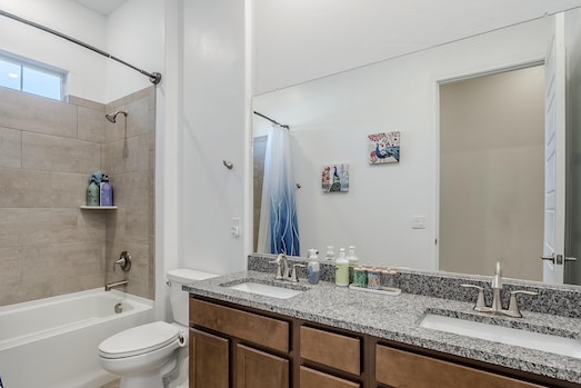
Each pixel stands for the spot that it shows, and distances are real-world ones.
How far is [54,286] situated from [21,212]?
65 cm

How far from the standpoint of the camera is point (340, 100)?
5.99 ft

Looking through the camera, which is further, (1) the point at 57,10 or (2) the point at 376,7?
(1) the point at 57,10

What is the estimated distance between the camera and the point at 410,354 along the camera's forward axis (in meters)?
1.02

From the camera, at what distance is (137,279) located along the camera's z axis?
2.57 meters

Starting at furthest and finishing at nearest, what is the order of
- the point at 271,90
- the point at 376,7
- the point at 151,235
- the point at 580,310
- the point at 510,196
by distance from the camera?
the point at 151,235, the point at 271,90, the point at 376,7, the point at 510,196, the point at 580,310

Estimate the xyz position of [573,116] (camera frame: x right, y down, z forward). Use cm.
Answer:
(112, -30, 134)

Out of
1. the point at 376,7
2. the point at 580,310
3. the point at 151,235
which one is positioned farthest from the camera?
the point at 151,235

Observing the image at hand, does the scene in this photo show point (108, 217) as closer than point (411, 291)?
No

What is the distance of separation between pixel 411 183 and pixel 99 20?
3091mm

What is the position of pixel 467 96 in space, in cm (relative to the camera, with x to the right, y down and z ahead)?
(79, -44, 151)

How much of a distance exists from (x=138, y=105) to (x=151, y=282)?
1470mm

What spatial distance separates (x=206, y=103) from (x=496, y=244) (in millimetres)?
1974

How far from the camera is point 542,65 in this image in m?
1.37

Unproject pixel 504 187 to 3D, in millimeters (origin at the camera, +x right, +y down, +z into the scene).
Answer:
(921, -25, 1434)

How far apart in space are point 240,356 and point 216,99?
5.53 feet

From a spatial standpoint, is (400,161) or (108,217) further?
(108,217)

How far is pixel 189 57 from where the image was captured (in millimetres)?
2471

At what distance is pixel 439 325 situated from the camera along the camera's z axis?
1248 mm

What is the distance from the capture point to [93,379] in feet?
6.91

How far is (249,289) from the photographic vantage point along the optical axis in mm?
1818

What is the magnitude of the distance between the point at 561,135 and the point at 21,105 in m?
3.34

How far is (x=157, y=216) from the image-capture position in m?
2.45
